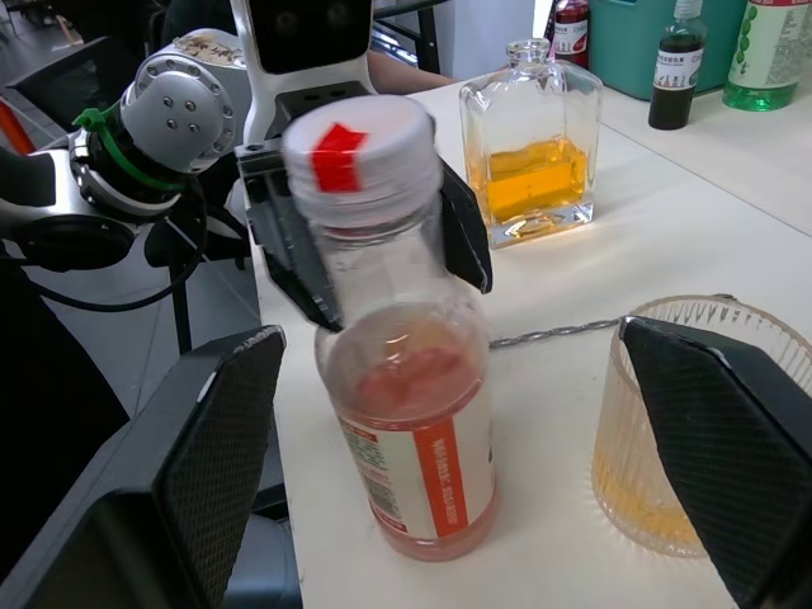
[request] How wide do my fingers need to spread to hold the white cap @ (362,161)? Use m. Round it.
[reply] approximately 0.04 m
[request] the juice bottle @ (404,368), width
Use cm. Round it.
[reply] approximately 5 cm
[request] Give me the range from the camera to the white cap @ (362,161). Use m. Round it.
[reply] approximately 0.11 m
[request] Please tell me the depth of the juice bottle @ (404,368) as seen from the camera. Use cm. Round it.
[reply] approximately 16 cm
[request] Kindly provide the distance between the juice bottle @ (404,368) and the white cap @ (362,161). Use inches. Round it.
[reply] approximately 3 in
